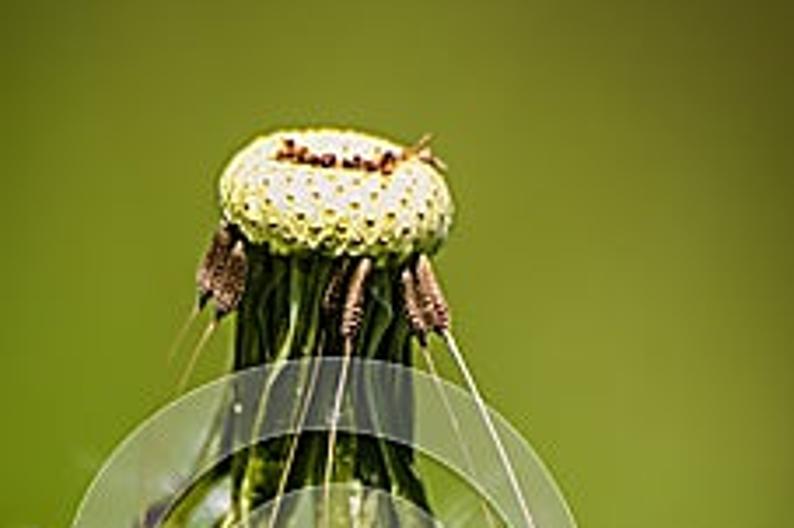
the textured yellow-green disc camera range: 6 inches
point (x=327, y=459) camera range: 6 inches
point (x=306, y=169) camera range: 6 inches
